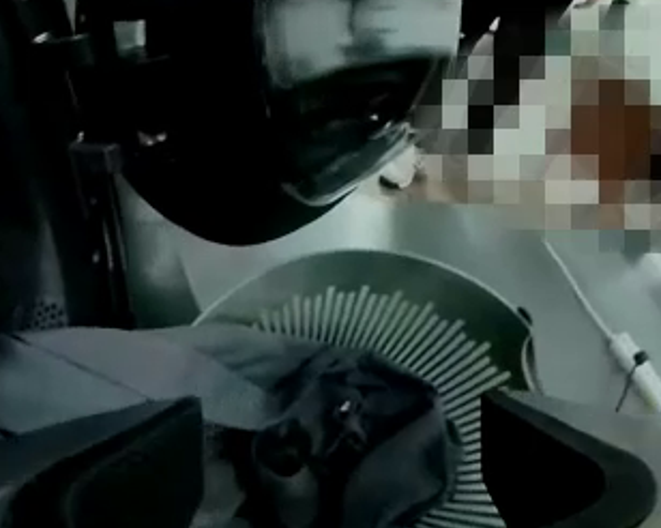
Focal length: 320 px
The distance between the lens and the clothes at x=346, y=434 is 34.4 centimeters.
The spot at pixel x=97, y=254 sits 21.8 centimeters from the camera.
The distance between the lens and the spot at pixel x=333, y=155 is 28.1 centimeters.
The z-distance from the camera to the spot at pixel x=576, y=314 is 65.9 centimeters.
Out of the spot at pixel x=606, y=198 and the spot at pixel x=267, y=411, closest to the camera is the spot at pixel x=267, y=411.
